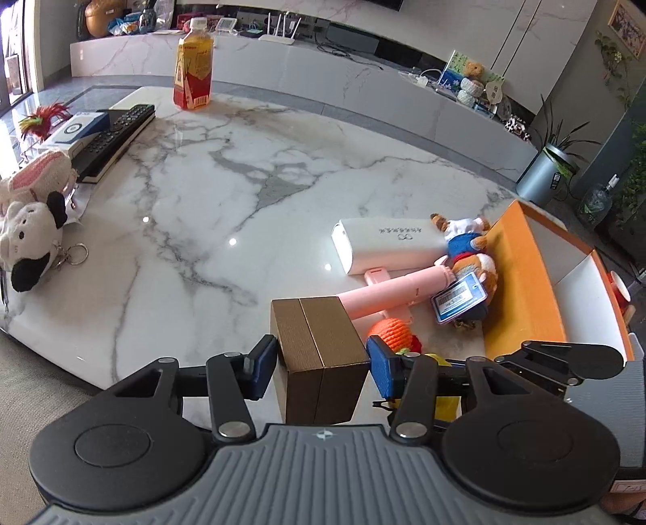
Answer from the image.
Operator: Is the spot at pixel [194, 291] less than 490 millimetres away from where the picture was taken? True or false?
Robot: true
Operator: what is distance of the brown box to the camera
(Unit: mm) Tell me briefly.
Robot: Looks like 127 millimetres.
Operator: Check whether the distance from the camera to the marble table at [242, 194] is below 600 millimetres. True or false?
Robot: true
